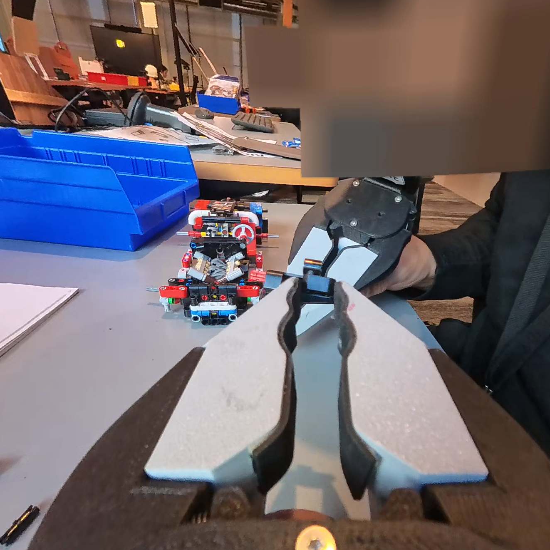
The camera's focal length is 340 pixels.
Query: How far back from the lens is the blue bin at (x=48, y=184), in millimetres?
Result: 427 mm
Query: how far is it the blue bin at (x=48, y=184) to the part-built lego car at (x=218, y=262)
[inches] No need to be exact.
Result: 9 in
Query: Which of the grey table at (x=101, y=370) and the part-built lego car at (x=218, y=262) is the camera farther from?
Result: the part-built lego car
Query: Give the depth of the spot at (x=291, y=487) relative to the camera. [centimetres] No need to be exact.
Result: 17 cm
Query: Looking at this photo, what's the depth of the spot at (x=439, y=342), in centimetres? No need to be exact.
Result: 31 cm
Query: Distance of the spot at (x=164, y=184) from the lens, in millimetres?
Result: 613 mm
